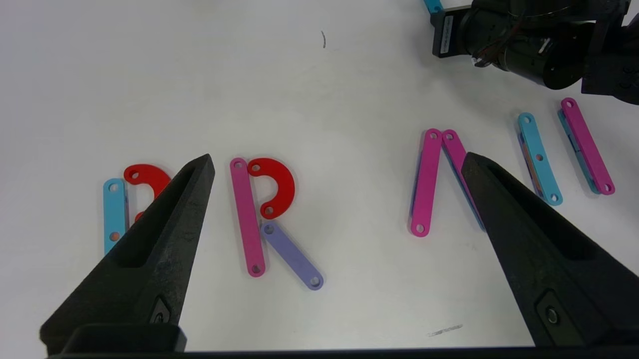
far object the point at column 302, row 76 vs the point at column 462, row 252: The point at column 302, row 76
the point at column 277, row 302 depth (from camera): 32cm
measured distance the point at column 480, row 34 to the point at column 345, row 128: 18cm
